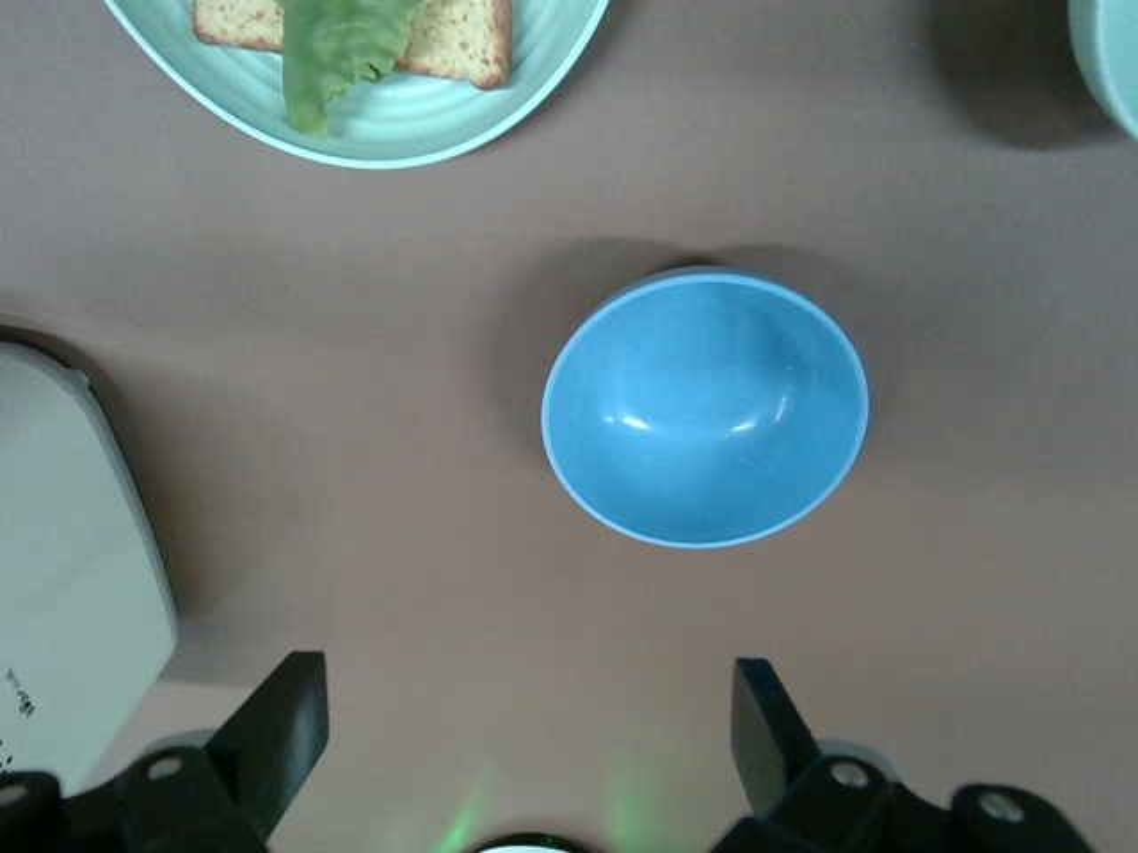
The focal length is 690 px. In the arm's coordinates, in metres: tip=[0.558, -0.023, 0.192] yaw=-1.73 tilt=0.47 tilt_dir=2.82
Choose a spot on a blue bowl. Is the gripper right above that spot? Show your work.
Blue bowl: pixel (705, 404)
Where the gripper would land: (578, 382)
Offset right in the picture ≈ 0.059 m
Offset up in the picture ≈ -0.027 m
Picture right, in the arm's axes = (cos(yaw), sin(yaw)) = (cos(-1.73), sin(-1.73)) = (-0.159, -0.987)
Picture up, in the arm's axes = (-sin(yaw), cos(yaw)) = (0.987, -0.159)
Move = offset right · picture right + offset up · picture up = 0.059 · (-0.159, -0.987) + (-0.027) · (0.987, -0.159) = (-0.036, -0.054) m
Target = tip + move = (0.558, -0.023) + (-0.036, -0.054) = (0.522, -0.077) m
Distance to move = √((-0.036)² + (-0.054)²) = 0.065 m
Lined up (within 0.02 m)? 0.065 ≥ 0.02, so no
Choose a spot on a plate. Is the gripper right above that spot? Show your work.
Plate: pixel (400, 123)
Where the gripper would land: (578, 382)
Offset right in the picture ≈ -0.071 m
Offset up in the picture ≈ 0.102 m
Picture right, in the arm's axes = (cos(yaw), sin(yaw)) = (cos(-1.73), sin(-1.73)) = (-0.159, -0.987)
Picture up, in the arm's axes = (-sin(yaw), cos(yaw)) = (0.987, -0.159)
Move = offset right · picture right + offset up · picture up = -0.071 · (-0.159, -0.987) + 0.102 · (0.987, -0.159) = (0.112, 0.054) m
Target = tip + move = (0.558, -0.023) + (0.112, 0.054) = (0.670, 0.031) m
Distance to move = √(0.112² + 0.054²) = 0.124 m
Lined up (within 0.02 m)? 0.124 ≥ 0.02, so no
